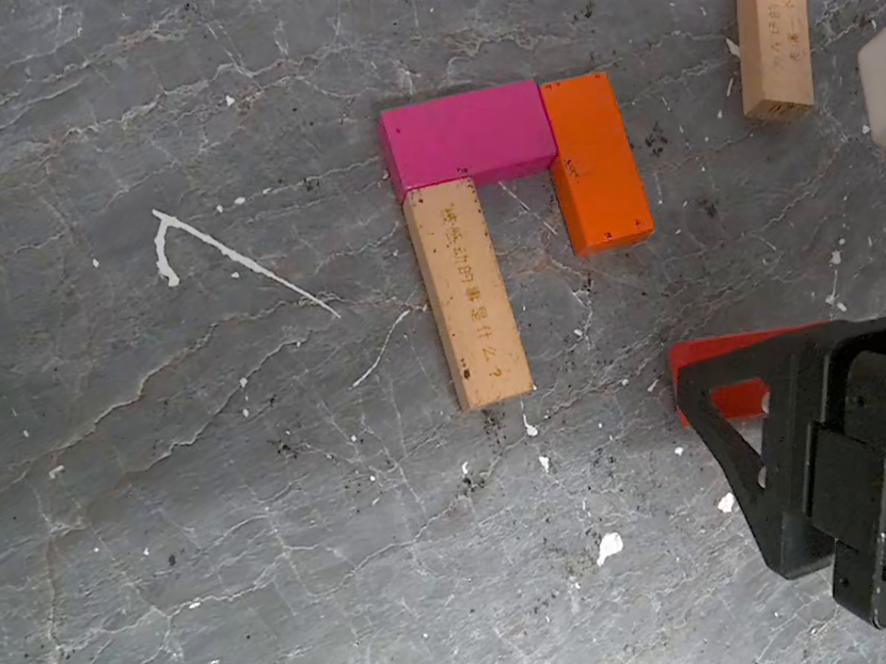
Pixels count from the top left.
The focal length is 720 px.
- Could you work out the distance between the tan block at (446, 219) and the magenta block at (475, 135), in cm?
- 3.2cm
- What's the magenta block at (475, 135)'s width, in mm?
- 31mm
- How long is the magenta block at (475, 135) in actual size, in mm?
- 61mm
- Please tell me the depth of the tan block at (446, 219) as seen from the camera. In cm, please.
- 25.3cm
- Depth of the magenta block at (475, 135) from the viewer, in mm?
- 258mm
